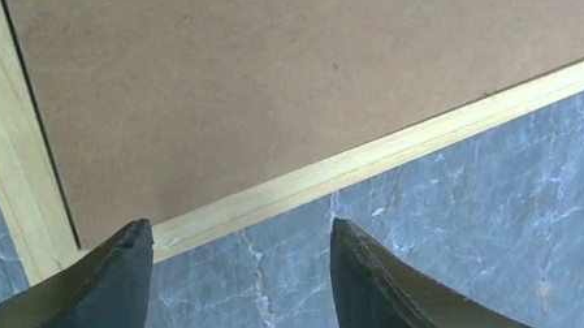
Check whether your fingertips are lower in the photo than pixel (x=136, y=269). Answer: no
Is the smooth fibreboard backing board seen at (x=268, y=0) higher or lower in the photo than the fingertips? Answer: higher
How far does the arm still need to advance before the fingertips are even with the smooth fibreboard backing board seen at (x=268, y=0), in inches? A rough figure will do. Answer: 2
